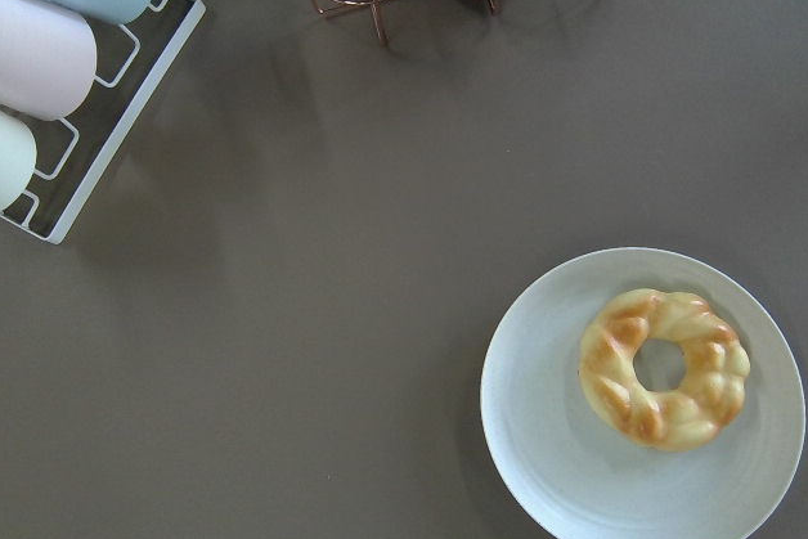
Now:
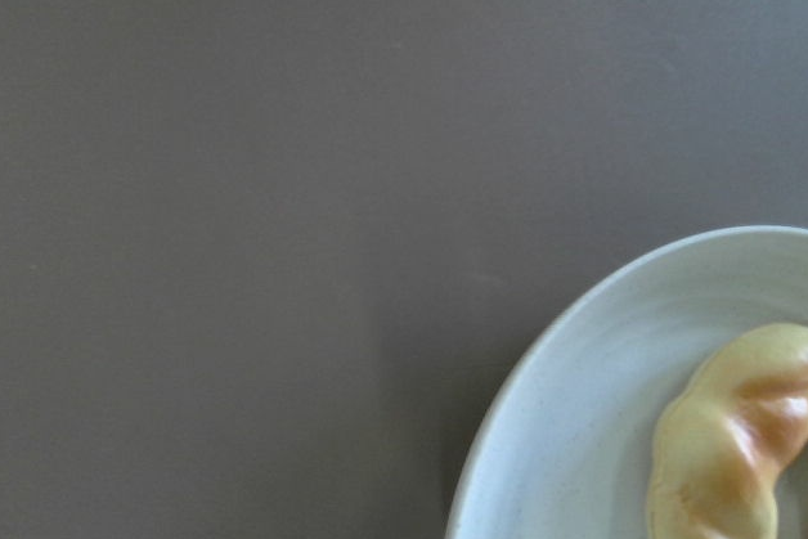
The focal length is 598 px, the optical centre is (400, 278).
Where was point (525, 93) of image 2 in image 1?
[571, 194]
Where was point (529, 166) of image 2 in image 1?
[575, 225]
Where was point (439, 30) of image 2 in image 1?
[531, 173]
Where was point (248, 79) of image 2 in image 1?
[454, 202]
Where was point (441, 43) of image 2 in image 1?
[532, 178]
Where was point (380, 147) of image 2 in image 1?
[509, 224]
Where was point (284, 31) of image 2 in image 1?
[467, 181]
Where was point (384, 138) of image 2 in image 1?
[511, 220]
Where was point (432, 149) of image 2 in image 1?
[532, 222]
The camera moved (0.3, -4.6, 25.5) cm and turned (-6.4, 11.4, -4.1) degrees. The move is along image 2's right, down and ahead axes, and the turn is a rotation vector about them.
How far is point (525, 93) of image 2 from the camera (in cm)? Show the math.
Same point in image 1: (571, 194)
Lens distortion: small
With the camera's turn undone = (571, 194) rotated by (6.4, -11.4, 4.1) degrees = (458, 137)
Disparity in x = 458 - 525 = -67 px
Pixels from centre = 458 - 400 = 58 px
Depth = (focal length * move right - pixels from centre * move ahead) / disparity = (598 * 0.3 - 58 * 25.5) / (-67) = (179.4 - 1479) / (-67) = -1299.6 / (-67) = 19.4 cm
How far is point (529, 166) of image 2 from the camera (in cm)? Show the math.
Same point in image 1: (575, 225)
Lens distortion: small
With the camera's turn undone = (575, 225) rotated by (6.4, -11.4, 4.1) degrees = (459, 168)
Disparity in x = 459 - 529 = -70 px
Pixels from centre = 459 - 400 = 59 px
Depth = (focal length * move right - pixels from centre * move ahead) / disparity = (598 * 0.3 - 59 * 25.5) / (-70) = (179.4 - 1504.5) / (-70) = -1325.1 / (-70) = 18.9 cm
